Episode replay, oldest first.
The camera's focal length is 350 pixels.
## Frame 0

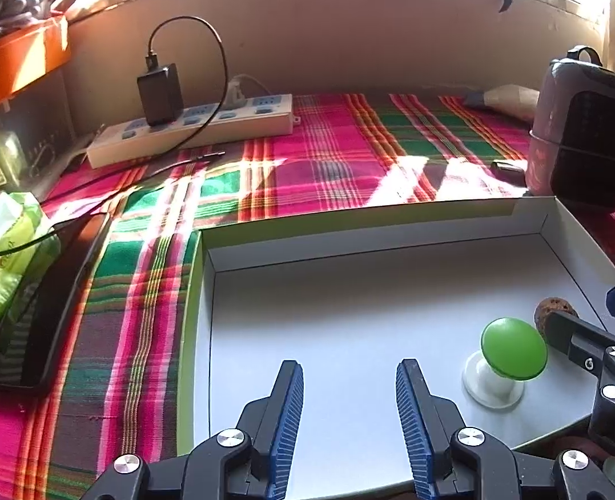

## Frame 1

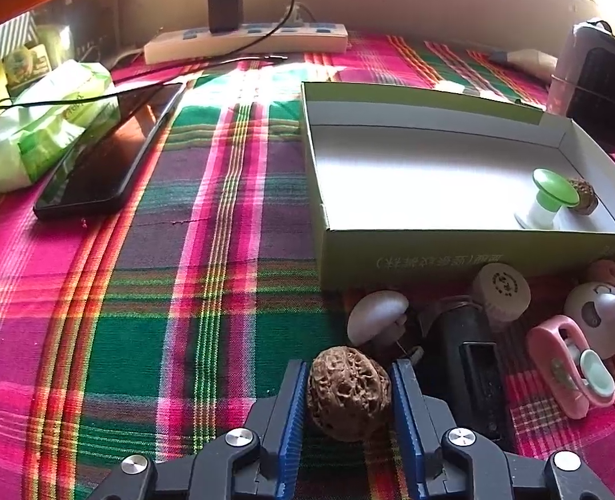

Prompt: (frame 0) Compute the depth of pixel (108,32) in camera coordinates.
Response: 39.8 cm

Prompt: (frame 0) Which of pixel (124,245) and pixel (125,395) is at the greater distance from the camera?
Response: Pixel (124,245)

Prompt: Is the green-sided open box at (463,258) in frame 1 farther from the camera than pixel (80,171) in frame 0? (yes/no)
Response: No

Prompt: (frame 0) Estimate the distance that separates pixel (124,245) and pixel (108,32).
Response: 39.8 cm

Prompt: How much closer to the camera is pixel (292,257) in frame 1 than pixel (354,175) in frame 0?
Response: 12.7 cm

